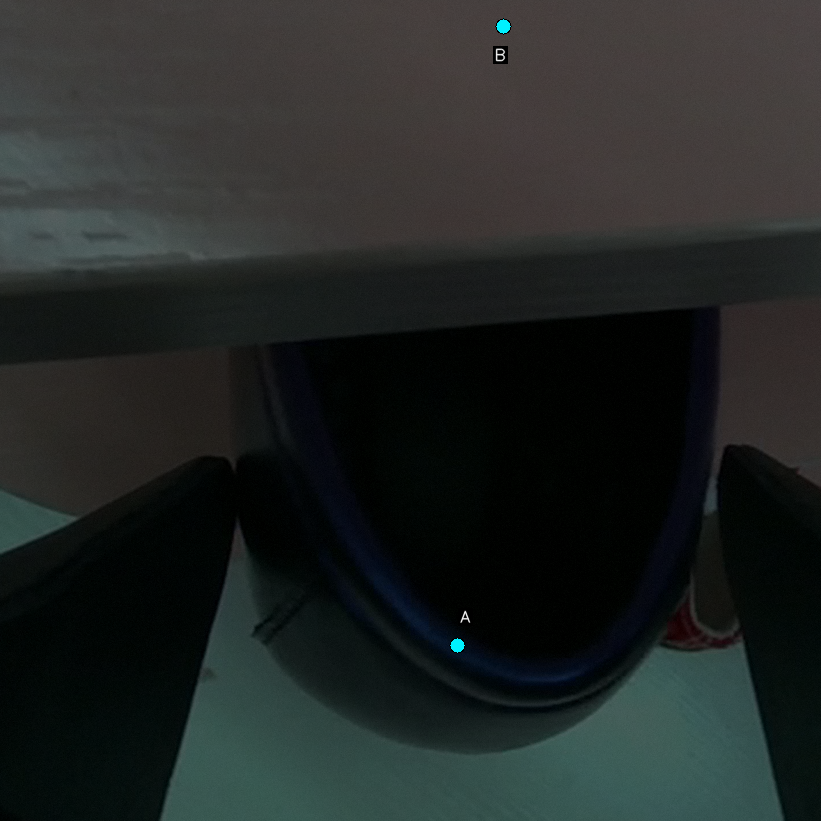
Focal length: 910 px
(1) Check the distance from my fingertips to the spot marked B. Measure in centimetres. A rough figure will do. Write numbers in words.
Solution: ten centimetres
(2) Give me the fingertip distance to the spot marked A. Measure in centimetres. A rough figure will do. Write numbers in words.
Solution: four centimetres
